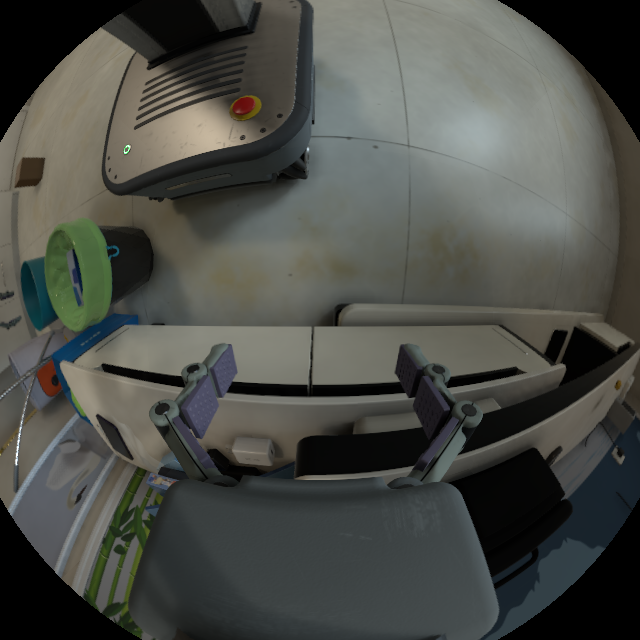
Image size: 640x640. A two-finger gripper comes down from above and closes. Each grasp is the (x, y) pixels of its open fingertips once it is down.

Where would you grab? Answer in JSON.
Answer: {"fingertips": [[236, 129], [251, 88]]}

